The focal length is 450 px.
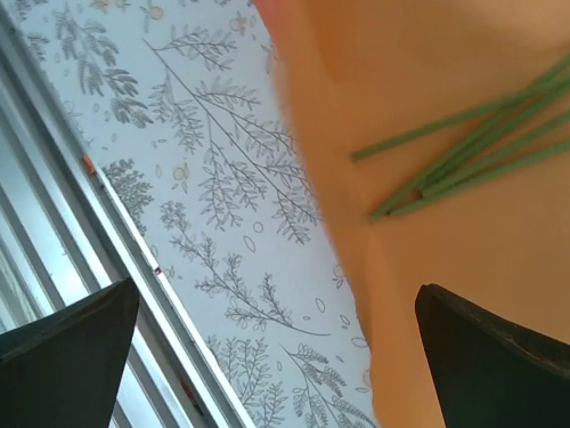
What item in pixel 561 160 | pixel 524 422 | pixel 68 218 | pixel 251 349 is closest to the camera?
pixel 524 422

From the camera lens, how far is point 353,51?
265 millimetres

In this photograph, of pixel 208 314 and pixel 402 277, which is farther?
pixel 208 314

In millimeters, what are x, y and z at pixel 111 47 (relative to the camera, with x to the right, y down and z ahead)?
(-116, -111, 301)

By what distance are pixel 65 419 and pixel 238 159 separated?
0.197m

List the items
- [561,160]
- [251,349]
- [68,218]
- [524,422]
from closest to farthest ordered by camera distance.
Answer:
[524,422], [561,160], [251,349], [68,218]

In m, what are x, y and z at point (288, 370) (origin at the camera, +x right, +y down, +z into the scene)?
(0.002, 0.093, 0.263)

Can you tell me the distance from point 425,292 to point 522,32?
0.181 metres

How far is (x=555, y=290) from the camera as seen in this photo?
235 mm

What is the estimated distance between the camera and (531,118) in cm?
24.1

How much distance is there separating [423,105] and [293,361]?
0.165 meters

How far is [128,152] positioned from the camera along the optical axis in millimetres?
294

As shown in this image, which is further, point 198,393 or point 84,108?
point 84,108

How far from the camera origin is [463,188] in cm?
24.8

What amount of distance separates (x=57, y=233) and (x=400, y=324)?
9.14 inches

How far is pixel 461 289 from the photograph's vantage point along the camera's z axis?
0.245 m

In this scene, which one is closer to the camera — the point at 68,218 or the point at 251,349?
the point at 251,349

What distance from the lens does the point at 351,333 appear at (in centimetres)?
25.7

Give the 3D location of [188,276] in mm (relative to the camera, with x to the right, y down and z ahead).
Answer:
(-61, 40, 280)

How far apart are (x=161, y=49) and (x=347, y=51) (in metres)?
0.120

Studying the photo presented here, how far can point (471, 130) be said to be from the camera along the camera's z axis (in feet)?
0.810

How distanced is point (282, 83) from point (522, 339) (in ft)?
0.706

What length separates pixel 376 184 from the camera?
0.845 feet
